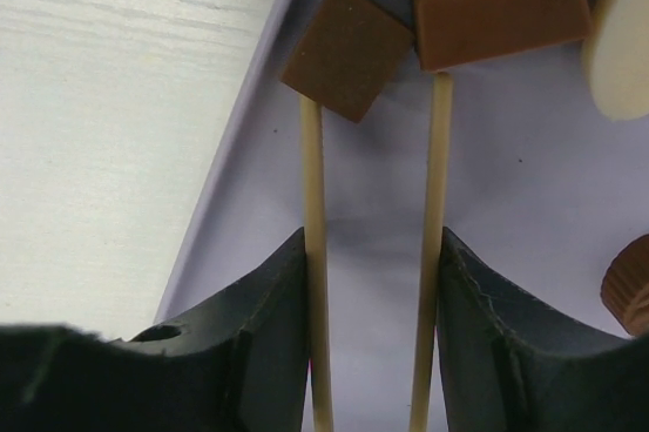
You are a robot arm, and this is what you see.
the brown square chocolate at 355,45 forward offset from fingertips along the tool axis (inches): 0.4
